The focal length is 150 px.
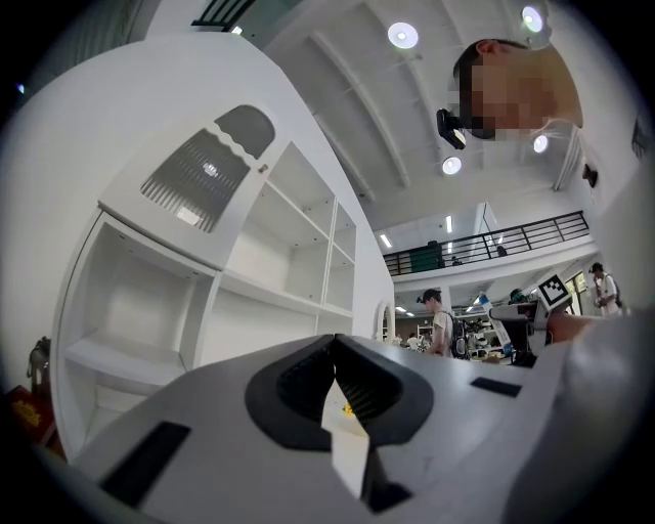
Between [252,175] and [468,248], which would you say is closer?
[252,175]

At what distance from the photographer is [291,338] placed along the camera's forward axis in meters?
0.772

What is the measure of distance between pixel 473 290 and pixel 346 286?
5138mm

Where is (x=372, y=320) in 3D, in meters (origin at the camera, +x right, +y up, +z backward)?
(0.456, -0.667, -1.606)

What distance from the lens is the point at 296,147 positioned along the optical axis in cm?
62.5

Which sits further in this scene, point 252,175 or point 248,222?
point 248,222

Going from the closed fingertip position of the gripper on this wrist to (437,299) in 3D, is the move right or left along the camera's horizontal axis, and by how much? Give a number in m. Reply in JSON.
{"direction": "right", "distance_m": 1.197}

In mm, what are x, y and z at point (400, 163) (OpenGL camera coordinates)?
(2404, 3344, -4532)

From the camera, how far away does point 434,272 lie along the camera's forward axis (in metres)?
3.603

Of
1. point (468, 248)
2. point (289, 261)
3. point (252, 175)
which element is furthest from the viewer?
point (468, 248)

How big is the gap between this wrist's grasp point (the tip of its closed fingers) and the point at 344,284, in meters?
0.829

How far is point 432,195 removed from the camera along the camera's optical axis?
465.6cm

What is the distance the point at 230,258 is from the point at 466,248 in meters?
5.419

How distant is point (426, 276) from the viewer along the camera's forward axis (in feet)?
12.177

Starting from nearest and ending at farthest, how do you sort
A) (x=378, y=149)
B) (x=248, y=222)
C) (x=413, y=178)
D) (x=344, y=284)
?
(x=248, y=222), (x=344, y=284), (x=378, y=149), (x=413, y=178)

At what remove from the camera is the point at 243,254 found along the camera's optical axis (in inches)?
23.91

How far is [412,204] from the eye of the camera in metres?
4.991

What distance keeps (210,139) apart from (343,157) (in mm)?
5363

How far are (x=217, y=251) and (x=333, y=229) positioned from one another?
1.867ft

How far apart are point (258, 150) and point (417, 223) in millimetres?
5916

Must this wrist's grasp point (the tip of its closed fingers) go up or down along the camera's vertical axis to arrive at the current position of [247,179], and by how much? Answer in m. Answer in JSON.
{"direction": "up", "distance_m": 0.288}

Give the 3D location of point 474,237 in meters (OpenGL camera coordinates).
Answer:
(4.171, 0.653, -3.508)

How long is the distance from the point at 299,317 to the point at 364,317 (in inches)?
33.10

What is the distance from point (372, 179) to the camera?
525.4cm

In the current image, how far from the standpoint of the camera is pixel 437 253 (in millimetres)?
3959

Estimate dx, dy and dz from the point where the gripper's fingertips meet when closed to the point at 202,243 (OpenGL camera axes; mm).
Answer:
(-284, 91, -166)

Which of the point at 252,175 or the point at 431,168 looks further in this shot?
the point at 431,168
